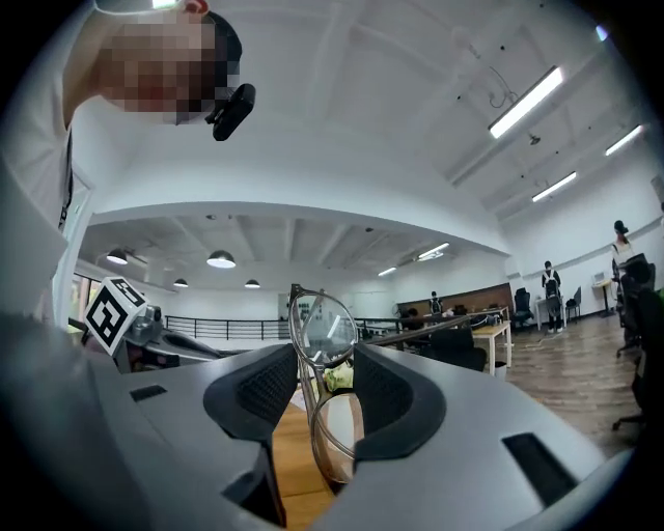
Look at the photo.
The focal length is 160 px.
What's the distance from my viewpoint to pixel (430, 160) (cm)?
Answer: 231.0
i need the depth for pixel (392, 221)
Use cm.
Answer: 166.8
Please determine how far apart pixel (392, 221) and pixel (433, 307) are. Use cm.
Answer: 488.3
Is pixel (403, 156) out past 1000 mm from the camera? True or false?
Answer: True
